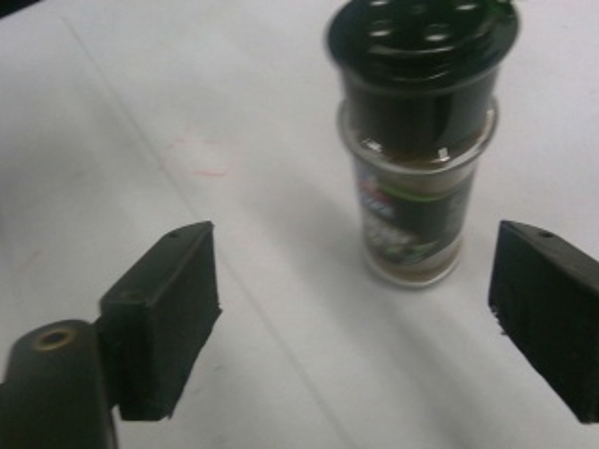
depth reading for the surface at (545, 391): 13.2 centimetres
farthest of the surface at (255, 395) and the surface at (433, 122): the surface at (255, 395)
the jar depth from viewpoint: 10.2 centimetres
